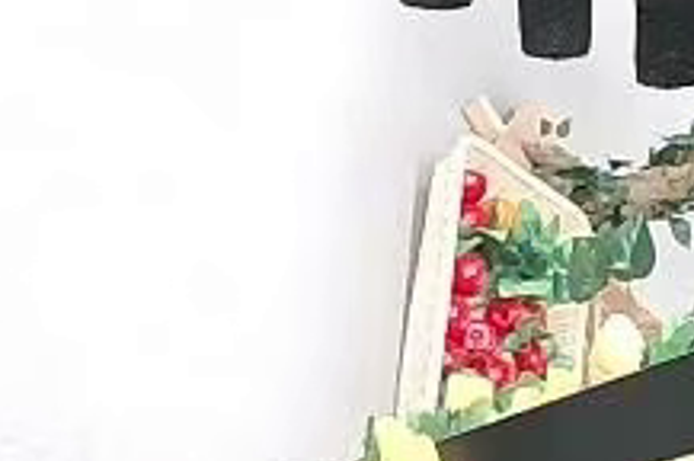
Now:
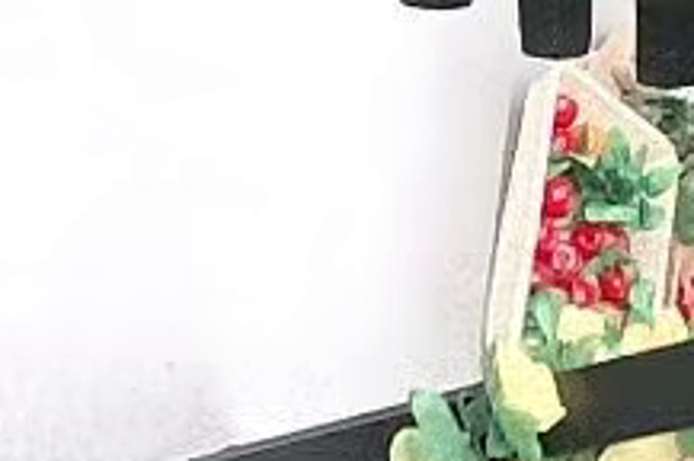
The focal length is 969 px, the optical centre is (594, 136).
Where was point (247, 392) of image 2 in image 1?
out of view
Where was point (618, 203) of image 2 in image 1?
[532, 276]
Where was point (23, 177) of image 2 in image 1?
out of view
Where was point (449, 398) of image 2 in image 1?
out of view
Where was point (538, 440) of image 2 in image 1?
out of view
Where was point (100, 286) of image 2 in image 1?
out of view
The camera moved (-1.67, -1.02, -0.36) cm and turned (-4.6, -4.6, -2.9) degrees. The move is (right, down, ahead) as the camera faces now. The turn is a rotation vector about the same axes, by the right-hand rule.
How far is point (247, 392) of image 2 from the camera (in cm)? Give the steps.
In image 1: out of view, so can't triangulate
Depth ≈ 87.4 cm
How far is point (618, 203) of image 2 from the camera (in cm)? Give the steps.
In image 1: (532, 276)
Lens distortion: small
With the camera's turn undone = (532, 276) rotated by (4.6, 4.6, 2.9) degrees = (605, 196)
Parallax in x = 605 − 618 = -13 px
Pixels from centre = 605 − 594 = 11 px
Depth = (focal length × move right − pixels from centre × move ahead) ÷ parallax = (969 × (-1.67) − 11 × (-0.36)) ÷ (-13) = (-1618.23 − (-3.96)) ÷ (-13) = -1614.27 ÷ (-13) = 124.2 cm
